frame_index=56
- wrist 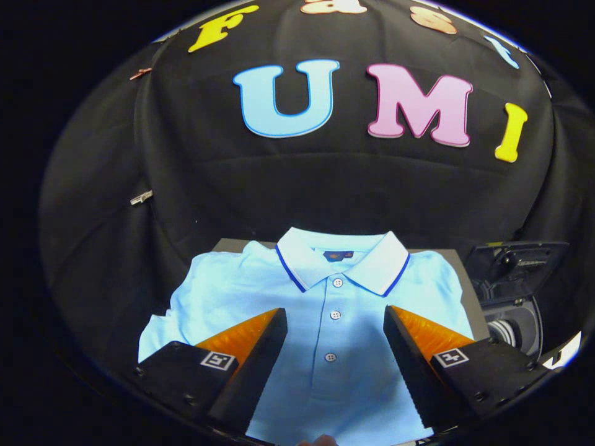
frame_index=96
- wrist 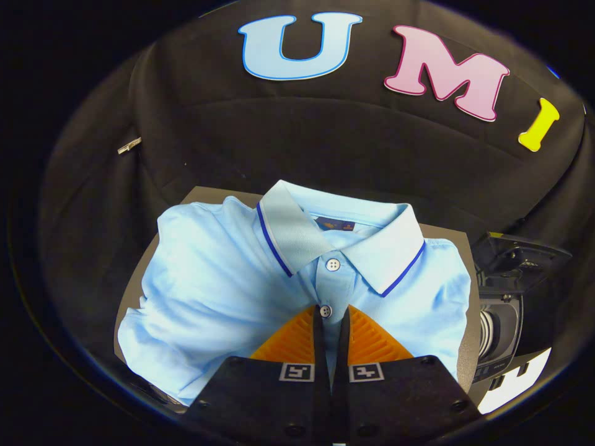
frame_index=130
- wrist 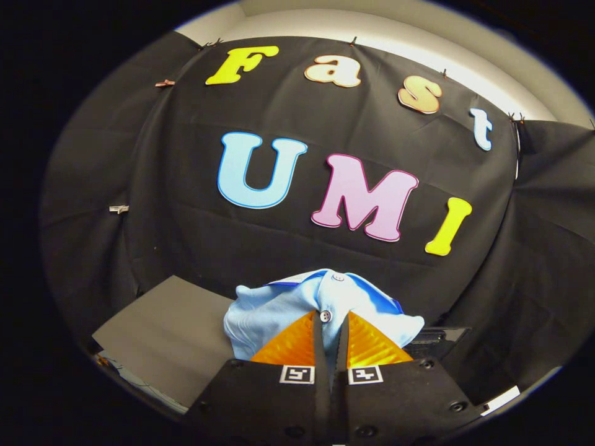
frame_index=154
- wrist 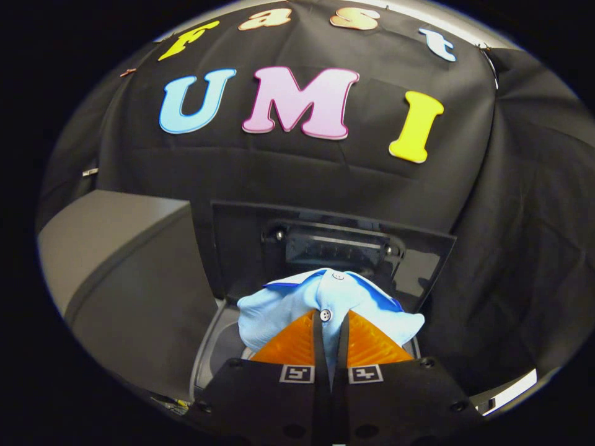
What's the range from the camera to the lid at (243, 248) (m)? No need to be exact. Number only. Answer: 0.28
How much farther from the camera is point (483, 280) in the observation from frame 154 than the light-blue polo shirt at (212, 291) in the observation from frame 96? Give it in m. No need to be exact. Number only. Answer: 0.33
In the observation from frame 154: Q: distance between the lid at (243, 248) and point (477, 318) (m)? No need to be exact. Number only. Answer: 0.84
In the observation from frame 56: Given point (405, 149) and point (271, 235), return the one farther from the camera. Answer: point (271, 235)
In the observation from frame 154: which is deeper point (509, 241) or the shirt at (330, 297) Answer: point (509, 241)
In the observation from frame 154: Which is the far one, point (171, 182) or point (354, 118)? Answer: point (171, 182)
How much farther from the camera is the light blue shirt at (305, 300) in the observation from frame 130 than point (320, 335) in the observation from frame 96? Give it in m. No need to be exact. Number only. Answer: 0.04
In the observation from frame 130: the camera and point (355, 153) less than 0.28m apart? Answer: No.
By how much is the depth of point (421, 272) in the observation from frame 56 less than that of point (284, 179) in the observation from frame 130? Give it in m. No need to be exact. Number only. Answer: 0.52
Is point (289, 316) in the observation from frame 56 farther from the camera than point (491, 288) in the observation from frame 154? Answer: No.
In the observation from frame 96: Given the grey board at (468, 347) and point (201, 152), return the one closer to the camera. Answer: grey board at (468, 347)
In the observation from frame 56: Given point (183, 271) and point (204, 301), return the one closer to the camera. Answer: point (204, 301)
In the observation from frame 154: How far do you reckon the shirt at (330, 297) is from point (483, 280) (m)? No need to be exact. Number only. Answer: 0.77
